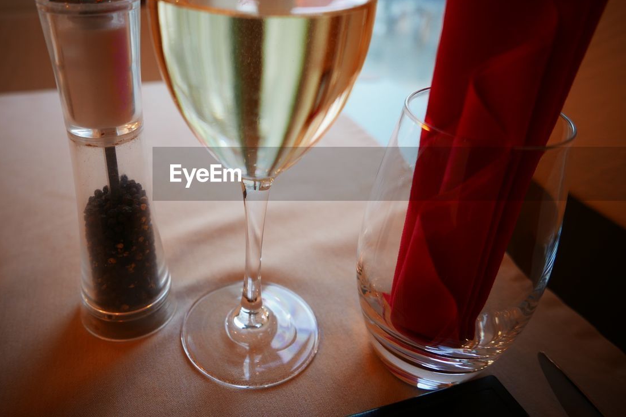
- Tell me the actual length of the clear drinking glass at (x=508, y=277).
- Approx. 4.8 in
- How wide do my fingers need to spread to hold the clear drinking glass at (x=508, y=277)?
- Approx. 3.0 in
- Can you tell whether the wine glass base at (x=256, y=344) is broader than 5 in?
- No
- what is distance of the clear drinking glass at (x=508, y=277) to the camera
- Approx. 10.5 in
